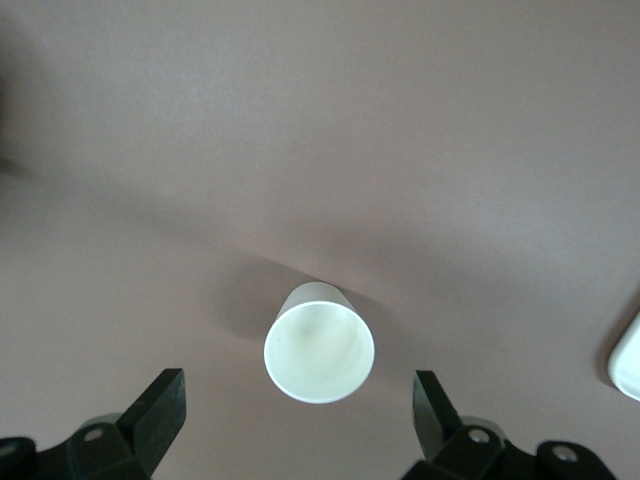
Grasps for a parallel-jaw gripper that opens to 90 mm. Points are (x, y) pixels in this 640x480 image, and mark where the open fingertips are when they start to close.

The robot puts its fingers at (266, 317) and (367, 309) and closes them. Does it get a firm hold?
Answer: Yes

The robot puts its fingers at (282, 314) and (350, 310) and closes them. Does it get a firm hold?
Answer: No

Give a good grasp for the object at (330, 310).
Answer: [[265, 316], [367, 309]]

